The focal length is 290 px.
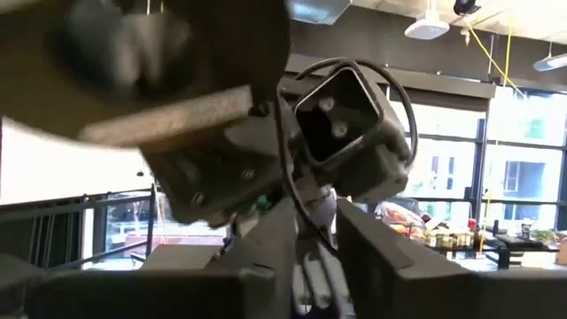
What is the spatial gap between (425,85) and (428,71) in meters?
0.176

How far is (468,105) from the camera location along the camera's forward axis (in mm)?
3745

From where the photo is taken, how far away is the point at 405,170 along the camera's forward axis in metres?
0.149

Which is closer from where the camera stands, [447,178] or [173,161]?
[173,161]

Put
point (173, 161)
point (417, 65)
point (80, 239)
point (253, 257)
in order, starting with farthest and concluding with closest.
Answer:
point (417, 65) → point (80, 239) → point (173, 161) → point (253, 257)

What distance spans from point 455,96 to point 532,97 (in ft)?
3.918

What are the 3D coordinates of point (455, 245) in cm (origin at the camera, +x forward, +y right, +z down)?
(214.9, 126.4, 63.8)

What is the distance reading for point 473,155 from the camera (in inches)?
152.29

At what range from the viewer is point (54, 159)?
2192 mm

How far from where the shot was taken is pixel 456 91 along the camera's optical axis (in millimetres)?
3617

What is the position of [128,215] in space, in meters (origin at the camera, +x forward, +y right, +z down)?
(2.994, -1.694, 0.581)

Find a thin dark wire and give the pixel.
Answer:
(285, 168)

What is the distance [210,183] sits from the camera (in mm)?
131

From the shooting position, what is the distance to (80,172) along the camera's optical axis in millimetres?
2360

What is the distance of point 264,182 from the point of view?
12.6 centimetres

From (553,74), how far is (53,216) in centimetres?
590.4

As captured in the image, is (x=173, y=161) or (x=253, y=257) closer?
(x=253, y=257)

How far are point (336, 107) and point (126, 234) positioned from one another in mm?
3444
